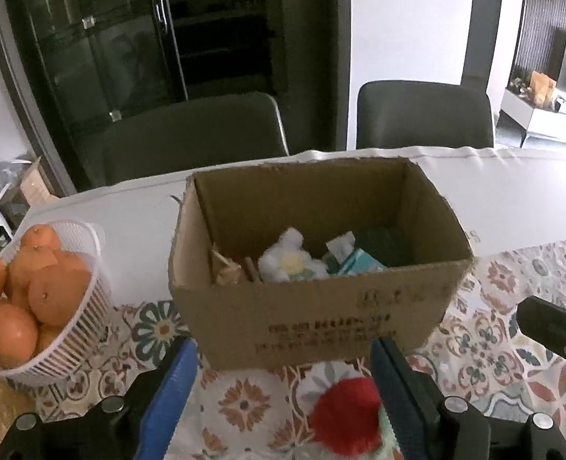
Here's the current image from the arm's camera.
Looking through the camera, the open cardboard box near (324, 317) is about 25 centimetres away.
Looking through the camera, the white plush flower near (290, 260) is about 33 centimetres away.
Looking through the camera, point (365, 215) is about 36 centimetres away.
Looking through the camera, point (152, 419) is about 7 centimetres away.
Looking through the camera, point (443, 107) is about 63 centimetres away.
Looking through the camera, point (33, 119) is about 117 centimetres away.
